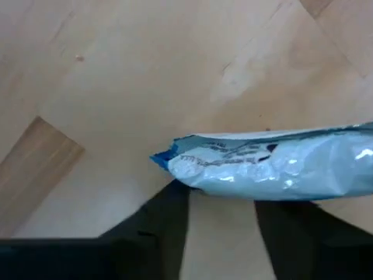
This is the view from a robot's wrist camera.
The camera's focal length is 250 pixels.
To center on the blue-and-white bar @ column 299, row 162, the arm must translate right.
